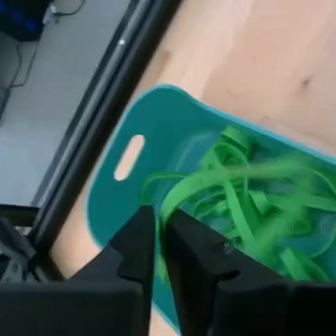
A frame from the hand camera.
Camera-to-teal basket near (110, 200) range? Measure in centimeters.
Roughly 19.9cm from the viewpoint.
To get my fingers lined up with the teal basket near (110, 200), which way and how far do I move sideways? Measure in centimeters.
That's 2.3cm to the left.
